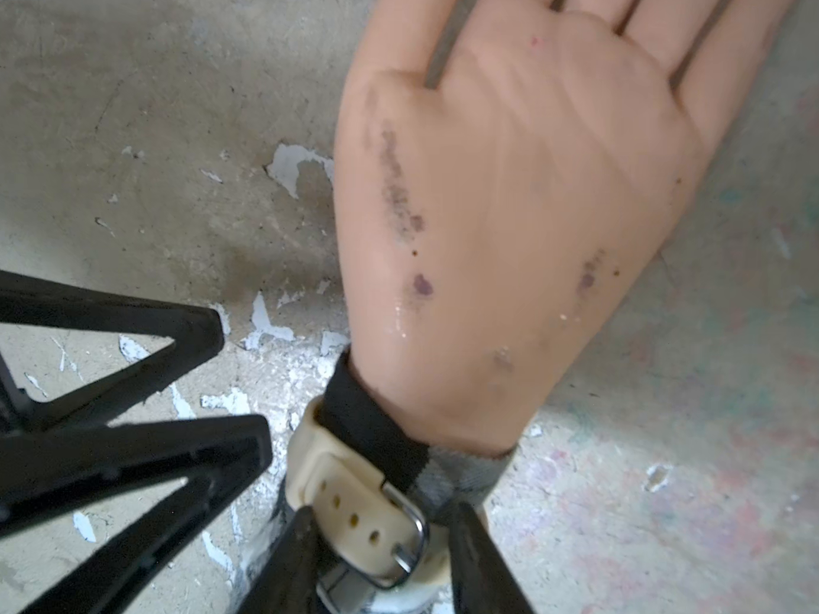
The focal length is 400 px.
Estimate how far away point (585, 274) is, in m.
0.10
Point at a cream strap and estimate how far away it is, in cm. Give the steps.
Pixel: (377, 532)
Edge pixels: (327, 541), (388, 482)
Size in the image = √((388 - 327)² + (541 - 482)²) = 85 px
Actual size ≈ 1.9 cm
Depth = focal length · actual size / size in the image = 400 · 1.9 / 85 = 8.9 cm
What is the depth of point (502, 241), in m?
0.09
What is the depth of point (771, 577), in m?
0.12
